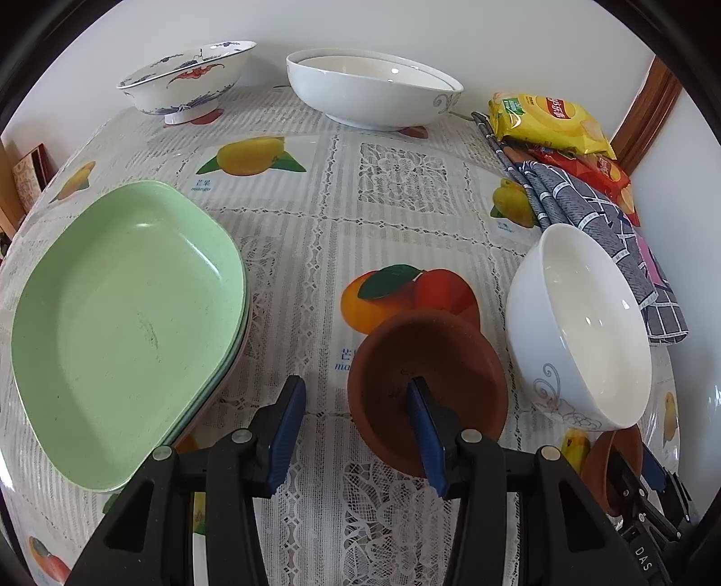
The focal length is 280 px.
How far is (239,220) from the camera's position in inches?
6.41

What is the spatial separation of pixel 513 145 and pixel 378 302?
333mm

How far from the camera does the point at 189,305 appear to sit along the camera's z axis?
118 mm

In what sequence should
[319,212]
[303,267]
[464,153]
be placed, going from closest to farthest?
[303,267] < [319,212] < [464,153]

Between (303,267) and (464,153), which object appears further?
(464,153)

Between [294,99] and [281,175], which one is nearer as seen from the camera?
[281,175]

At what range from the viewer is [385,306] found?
0.15 m

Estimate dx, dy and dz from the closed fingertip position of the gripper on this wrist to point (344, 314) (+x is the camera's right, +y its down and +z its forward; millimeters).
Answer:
(-6, -35, 15)

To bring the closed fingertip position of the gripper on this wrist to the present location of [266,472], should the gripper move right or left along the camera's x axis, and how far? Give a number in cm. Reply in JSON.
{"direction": "left", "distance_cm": 2.5}

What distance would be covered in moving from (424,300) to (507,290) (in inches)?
2.70

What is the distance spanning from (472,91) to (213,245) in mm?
452

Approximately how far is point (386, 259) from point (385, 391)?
8.2 centimetres

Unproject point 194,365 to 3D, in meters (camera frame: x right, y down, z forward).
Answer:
(-0.073, 0.023, 0.109)

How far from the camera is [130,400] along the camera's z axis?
95 millimetres

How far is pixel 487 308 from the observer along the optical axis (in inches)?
6.40

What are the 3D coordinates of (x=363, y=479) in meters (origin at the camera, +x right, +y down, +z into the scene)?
(0.003, 0.076, 0.111)

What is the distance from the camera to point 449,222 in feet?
0.63

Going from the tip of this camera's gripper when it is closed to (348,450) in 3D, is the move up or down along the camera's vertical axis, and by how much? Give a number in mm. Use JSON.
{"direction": "down", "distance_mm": 27}

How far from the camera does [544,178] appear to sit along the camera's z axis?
19.7cm

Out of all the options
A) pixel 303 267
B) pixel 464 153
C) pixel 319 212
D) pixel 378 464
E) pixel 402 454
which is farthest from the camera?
pixel 464 153

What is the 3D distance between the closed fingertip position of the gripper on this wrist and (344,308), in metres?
0.04

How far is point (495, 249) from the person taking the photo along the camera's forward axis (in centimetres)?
18.8

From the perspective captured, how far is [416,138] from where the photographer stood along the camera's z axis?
0.822 ft

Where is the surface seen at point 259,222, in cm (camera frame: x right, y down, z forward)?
(-6.2, -5.9, 16.4)

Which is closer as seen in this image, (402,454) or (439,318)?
(402,454)

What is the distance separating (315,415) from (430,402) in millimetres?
55
